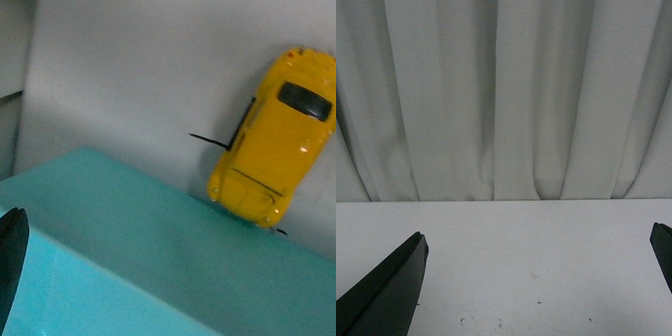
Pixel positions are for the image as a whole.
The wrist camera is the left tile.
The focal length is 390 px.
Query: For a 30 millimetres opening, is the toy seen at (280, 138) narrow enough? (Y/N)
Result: N
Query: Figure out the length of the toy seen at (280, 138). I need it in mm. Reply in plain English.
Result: That's around 98 millimetres.
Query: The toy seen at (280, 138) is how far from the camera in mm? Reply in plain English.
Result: I'd say 189 millimetres.
